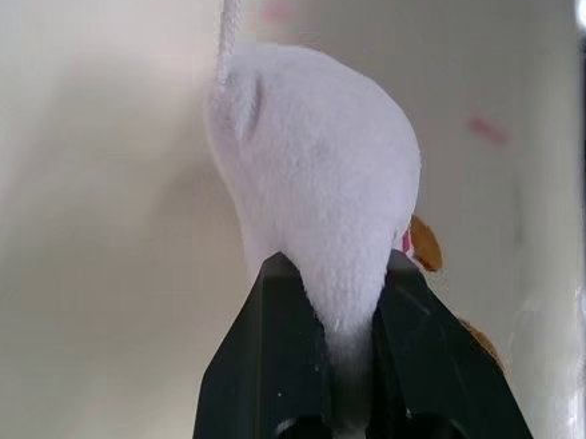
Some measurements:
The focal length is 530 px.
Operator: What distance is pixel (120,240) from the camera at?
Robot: About 0.133 metres.
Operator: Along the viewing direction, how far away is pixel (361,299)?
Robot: About 0.070 metres.
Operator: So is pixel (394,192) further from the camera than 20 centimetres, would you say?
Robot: Nope.
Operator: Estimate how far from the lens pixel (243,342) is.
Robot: About 0.067 metres.
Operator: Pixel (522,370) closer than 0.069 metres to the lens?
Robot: Nope.
